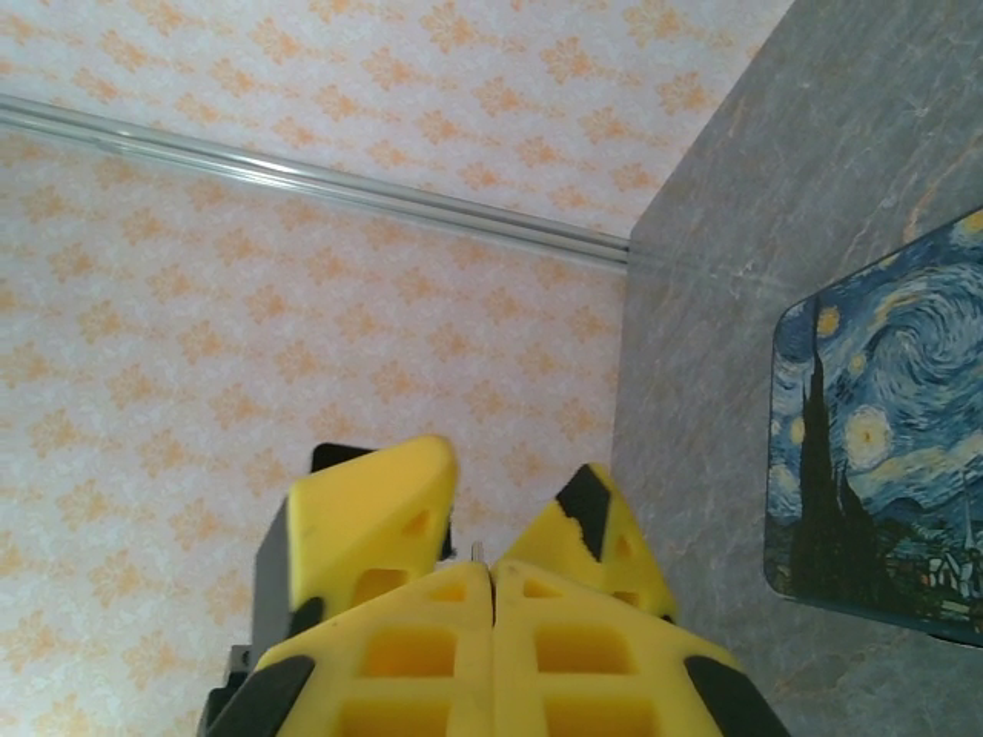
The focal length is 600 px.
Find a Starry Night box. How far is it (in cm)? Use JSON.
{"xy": [876, 449], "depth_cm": 20.8}
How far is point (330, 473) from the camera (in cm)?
12.8
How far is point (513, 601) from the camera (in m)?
0.076
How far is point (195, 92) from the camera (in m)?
0.737
